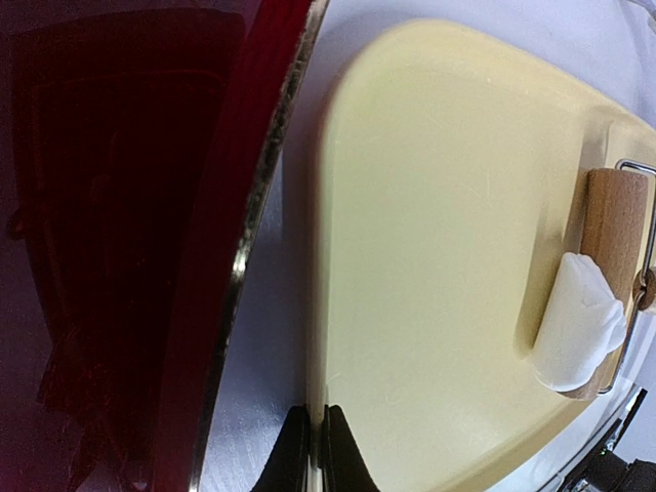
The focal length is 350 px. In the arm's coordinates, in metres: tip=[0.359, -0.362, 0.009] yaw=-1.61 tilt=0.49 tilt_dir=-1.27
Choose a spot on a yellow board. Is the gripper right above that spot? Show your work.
Yellow board: at (458, 142)
Going straight down, the gripper lands at: (314, 407)
Offset right in the picture ≈ 0.046 m
Offset up in the picture ≈ 0.077 m
Picture right, in the arm's axes = (cos(yaw), sin(yaw)) = (cos(-1.61), sin(-1.61)) = (-0.039, -0.999)
Picture up, in the arm's axes = (-sin(yaw), cos(yaw)) = (0.999, -0.039)
Move = offset right × picture right + offset up × picture up = 0.046 × (-0.039, -0.999) + 0.077 × (0.999, -0.039) = (0.075, -0.049) m
Goal = tip + move = (0.359, -0.362) + (0.075, -0.049) = (0.434, -0.411) m
Length of the move = √(0.075² + (-0.049)²) = 0.090 m
Lined up (within 0.02 m)? 0.090 ≥ 0.02, so no
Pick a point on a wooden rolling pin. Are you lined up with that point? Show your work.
Wooden rolling pin: at (613, 224)
Going straight down, the gripper lands at: (314, 407)
Offset right in the picture ≈ 0.132 m
Offset up in the picture ≈ 0.049 m
Picture right, in the arm's axes = (cos(yaw), sin(yaw)) = (cos(-1.61), sin(-1.61)) = (-0.039, -0.999)
Picture up, in the arm's axes = (-sin(yaw), cos(yaw)) = (0.999, -0.039)
Move = offset right × picture right + offset up × picture up = 0.132 × (-0.039, -0.999) + 0.049 × (0.999, -0.039) = (0.044, -0.134) m
Goal = tip + move = (0.359, -0.362) + (0.044, -0.134) = (0.403, -0.496) m
Length of the move = √(0.044² + (-0.134)²) = 0.141 m
Lined up (within 0.02 m)? 0.141 ≥ 0.02, so no
